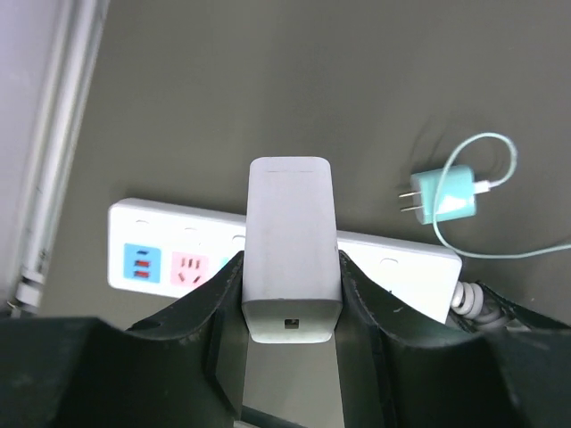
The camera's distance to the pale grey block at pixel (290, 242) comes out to 11.4 cm.
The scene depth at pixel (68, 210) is 32.8 cm.
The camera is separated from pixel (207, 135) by 30.4 cm.
